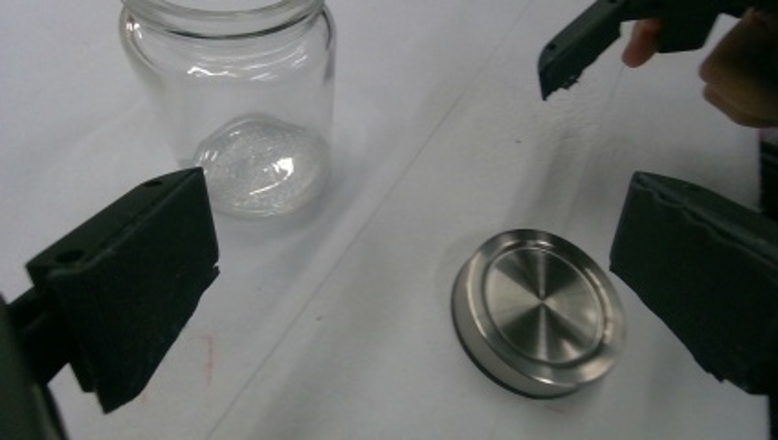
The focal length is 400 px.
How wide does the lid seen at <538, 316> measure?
About 7.0 cm, judging by the image.
